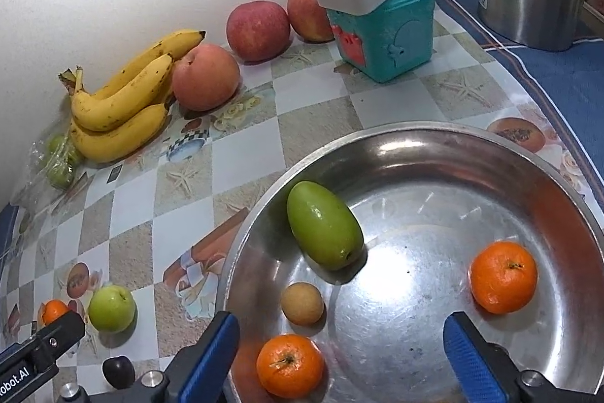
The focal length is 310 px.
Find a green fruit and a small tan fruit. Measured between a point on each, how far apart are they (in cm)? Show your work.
Green fruit: at (325, 226), depth ≈ 17.5 cm
Small tan fruit: at (302, 304), depth ≈ 17.4 cm
Offset across the image ≈ 4.6 cm
Depth offset = 17.5 - 17.4 = 0.1 cm
Straight-line distance = √(offset across the image² + depth offset²) = √(4.6² + 0.1²) = 4.6 cm
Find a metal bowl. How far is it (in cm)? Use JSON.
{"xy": [432, 192], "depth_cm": 20.3}
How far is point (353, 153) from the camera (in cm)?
19.8
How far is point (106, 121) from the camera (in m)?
0.265
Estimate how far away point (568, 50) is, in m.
0.240
